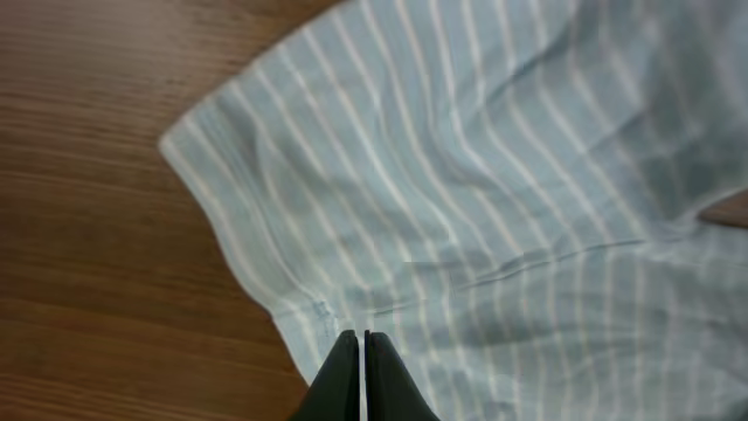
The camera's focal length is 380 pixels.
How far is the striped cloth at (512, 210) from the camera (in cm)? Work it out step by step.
Actual size: about 18.2 cm
Endpoints: (206, 210), (697, 210)
Size in the image = 697 - 206 = 491 px
Distance from the camera = focal length * actual size / size in the image = 380 * 18.2 / 491 = 14.1 cm
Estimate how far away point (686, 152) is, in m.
0.128
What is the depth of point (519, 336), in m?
0.155
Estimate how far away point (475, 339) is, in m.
0.157
